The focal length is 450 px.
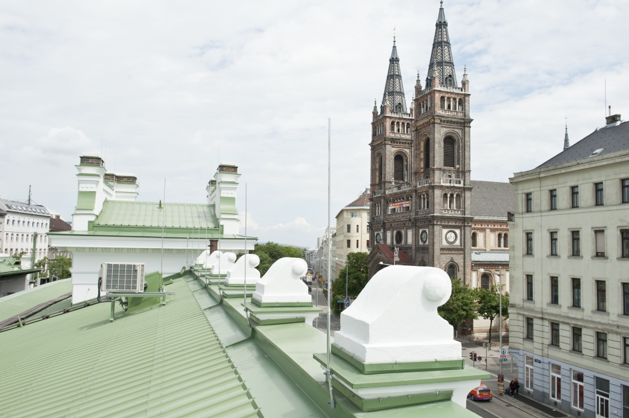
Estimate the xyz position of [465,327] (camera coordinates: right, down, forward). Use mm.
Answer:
(16786, 13157, 49681)

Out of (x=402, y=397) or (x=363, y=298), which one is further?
(x=363, y=298)

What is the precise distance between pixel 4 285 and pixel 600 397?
35.7 metres

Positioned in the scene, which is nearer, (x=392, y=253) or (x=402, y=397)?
(x=402, y=397)

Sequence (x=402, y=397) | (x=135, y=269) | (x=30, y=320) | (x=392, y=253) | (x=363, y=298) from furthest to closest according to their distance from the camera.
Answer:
1. (x=392, y=253)
2. (x=30, y=320)
3. (x=135, y=269)
4. (x=363, y=298)
5. (x=402, y=397)

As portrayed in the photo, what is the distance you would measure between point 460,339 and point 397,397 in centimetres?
4771

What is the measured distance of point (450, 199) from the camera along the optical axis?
57734 mm

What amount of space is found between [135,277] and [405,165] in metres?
71.1

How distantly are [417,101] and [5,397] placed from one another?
61256 mm

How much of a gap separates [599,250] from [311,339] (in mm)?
22730

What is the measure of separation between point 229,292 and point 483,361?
3567cm

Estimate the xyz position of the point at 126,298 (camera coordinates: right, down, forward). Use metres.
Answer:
(-5.50, 2.61, 13.27)

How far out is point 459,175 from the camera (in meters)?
58.4

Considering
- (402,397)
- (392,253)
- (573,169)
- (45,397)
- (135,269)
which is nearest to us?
(402,397)

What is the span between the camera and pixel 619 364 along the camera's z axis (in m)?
21.5

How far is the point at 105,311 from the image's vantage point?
1396cm

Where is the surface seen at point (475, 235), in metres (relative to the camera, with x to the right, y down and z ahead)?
(22.83, 3.77, 63.39)

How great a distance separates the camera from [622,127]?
28131 millimetres

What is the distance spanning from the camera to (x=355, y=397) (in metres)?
3.48

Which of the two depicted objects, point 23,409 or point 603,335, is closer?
point 23,409

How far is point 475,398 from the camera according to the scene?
2791 centimetres

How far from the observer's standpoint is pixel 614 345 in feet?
71.4

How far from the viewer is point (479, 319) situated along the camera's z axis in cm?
5224
